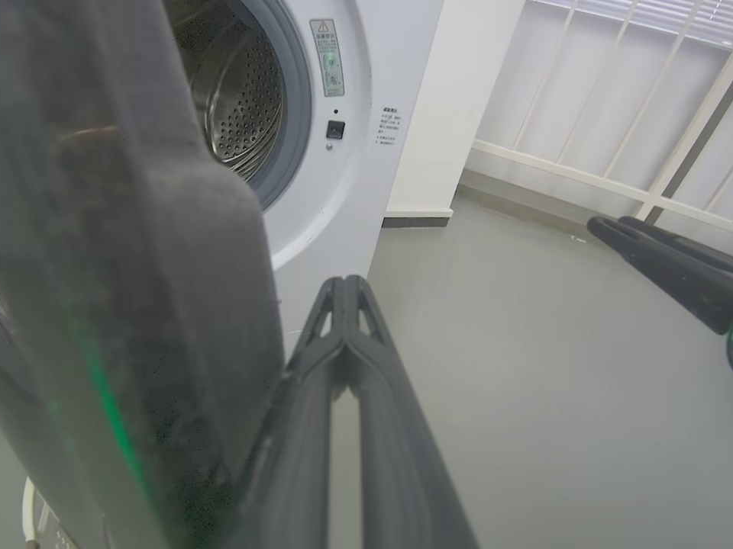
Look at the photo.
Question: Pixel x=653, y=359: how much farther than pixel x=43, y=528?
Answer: Approx. 731 millimeters

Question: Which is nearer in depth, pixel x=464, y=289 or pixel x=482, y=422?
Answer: Pixel x=482, y=422

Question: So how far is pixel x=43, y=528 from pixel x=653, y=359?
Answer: Approx. 1336 millimeters

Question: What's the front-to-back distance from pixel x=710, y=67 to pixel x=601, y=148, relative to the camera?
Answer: Approx. 343 millimeters

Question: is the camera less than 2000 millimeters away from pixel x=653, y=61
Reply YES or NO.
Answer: YES

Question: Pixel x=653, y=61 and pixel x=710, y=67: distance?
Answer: Approx. 180 millimeters

